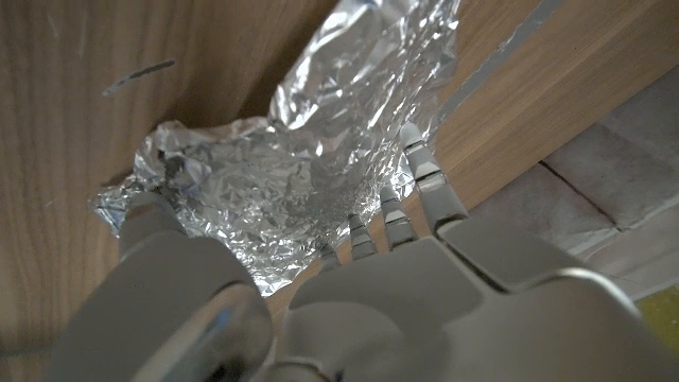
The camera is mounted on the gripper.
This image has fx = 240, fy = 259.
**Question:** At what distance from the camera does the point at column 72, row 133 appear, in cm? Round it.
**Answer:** about 12 centimeters

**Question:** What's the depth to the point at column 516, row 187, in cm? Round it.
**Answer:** about 39 centimeters

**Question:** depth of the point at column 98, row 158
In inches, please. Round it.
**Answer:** about 5 inches

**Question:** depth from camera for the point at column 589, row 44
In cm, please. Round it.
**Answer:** about 21 centimeters

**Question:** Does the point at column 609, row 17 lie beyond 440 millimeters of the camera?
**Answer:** no

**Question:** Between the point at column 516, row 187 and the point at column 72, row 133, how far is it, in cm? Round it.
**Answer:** about 51 centimeters

